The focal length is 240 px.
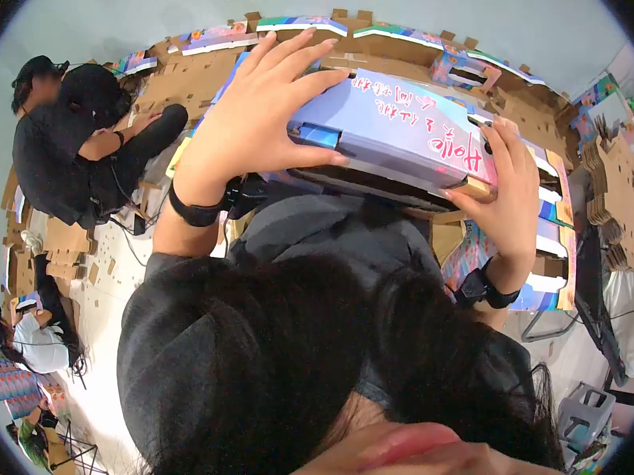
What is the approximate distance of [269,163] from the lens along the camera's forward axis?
0.636ft

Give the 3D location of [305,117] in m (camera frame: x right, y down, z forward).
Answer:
(-0.011, -0.111, 0.205)

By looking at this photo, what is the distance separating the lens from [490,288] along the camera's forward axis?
0.804 feet

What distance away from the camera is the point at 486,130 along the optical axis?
20.6 cm

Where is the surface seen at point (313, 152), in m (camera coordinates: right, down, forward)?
(-0.003, -0.078, 0.215)

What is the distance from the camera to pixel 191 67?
1079mm

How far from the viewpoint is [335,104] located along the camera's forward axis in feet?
0.676

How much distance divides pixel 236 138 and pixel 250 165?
0.026 meters

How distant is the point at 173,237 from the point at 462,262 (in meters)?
0.681

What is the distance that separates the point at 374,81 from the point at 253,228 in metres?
0.355

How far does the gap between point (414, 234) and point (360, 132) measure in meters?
0.291

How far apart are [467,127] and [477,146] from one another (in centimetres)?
2.4

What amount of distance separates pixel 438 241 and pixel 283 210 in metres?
0.346

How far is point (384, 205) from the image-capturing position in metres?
0.453

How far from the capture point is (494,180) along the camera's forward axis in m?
0.210

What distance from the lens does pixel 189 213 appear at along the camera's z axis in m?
0.210

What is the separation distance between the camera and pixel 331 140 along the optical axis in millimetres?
215

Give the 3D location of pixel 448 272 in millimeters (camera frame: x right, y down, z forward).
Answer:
(417, 112, 688)
